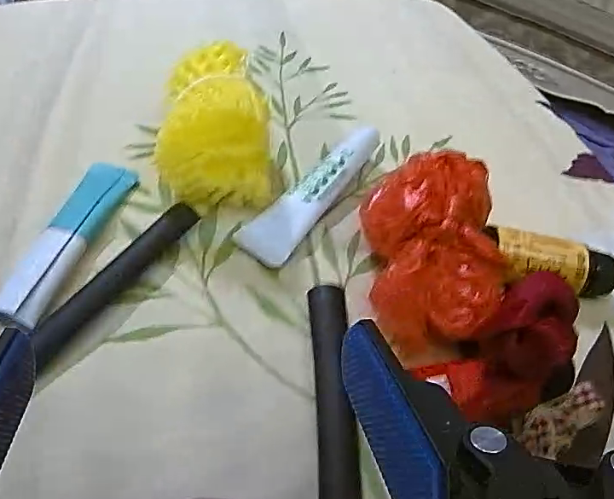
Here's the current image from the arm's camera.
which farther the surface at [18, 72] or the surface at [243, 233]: surface at [18, 72]
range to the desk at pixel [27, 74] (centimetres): 28.2
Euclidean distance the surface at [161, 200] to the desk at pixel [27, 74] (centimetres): 15.3
